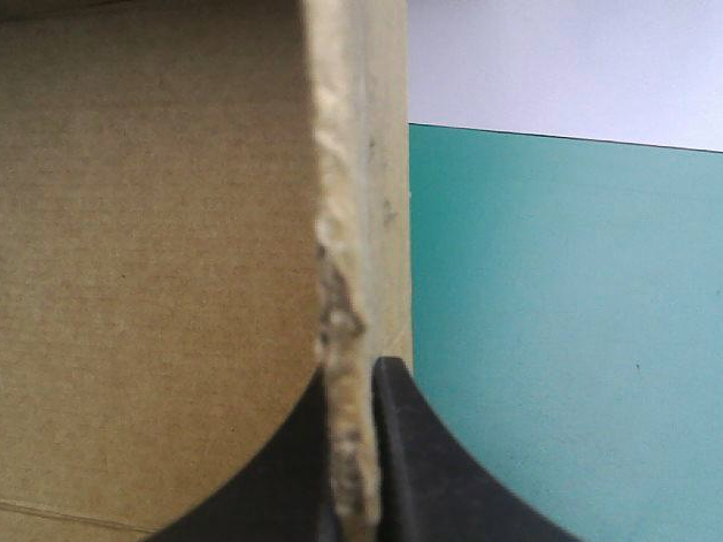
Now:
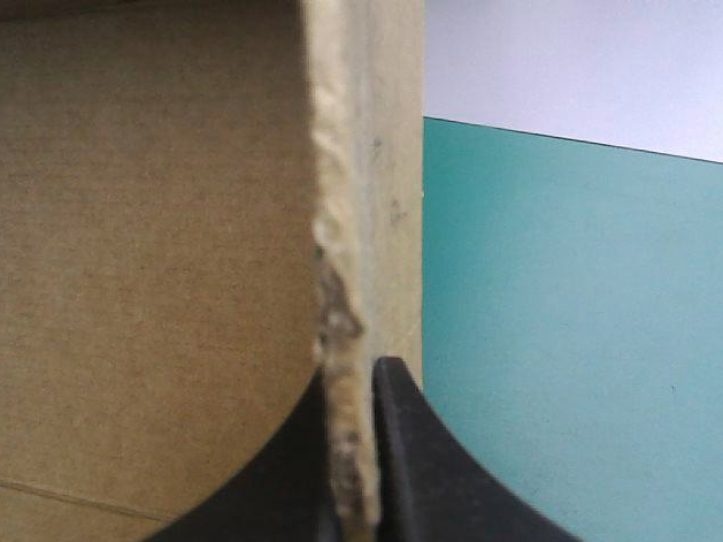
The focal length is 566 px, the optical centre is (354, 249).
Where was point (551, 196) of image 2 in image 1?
[520, 192]
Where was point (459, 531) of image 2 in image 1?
on the gripper
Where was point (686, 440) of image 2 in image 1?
[652, 416]
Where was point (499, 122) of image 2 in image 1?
[470, 125]
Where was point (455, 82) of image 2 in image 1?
[428, 89]
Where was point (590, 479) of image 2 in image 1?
[561, 458]
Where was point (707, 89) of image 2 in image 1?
[667, 80]
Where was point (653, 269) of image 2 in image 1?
[617, 256]
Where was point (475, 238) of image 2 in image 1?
[449, 237]
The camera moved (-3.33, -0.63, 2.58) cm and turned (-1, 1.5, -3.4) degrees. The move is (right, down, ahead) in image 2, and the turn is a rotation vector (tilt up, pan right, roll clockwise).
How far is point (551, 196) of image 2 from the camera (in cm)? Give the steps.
Match in image 1: (520, 192)
Lens distortion: small
With the camera's turn undone = (520, 192) rotated by (1, -1.5, 3.4) degrees = (508, 192)
Disparity in x = 508 − 551 = -43 px
Pixels from centre = 508 − 354 = 154 px
Depth = (focal length × move right − pixels from centre × move ahead) ÷ disparity = (566 × (-3.33) − 154 × 2.58) ÷ (-43) = (-1884.78 − 397.32) ÷ (-43) = -2282.1 ÷ (-43) = 53.1 cm
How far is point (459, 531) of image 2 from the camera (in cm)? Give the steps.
Match in image 1: it moves with the camera, so can't triangulate
Estimated depth ≈ 6.3 cm
